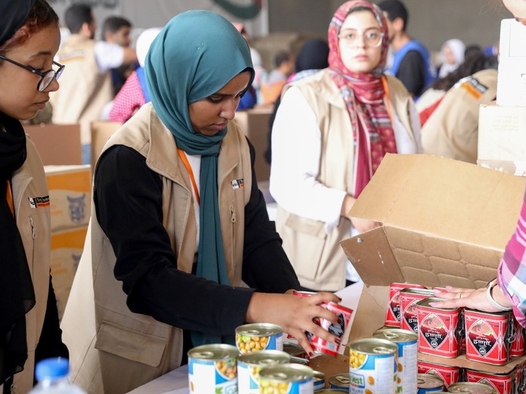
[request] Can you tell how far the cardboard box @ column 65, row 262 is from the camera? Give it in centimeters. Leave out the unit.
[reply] 326.8
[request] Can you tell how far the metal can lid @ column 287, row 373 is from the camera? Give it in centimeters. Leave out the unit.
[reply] 151.8
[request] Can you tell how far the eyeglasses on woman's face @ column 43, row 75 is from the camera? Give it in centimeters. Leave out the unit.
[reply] 191.2
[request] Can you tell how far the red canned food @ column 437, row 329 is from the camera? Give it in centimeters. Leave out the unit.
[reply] 186.0
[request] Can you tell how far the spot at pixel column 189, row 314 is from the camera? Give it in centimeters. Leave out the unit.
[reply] 192.0
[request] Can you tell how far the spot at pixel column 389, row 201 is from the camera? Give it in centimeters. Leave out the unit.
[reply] 204.8
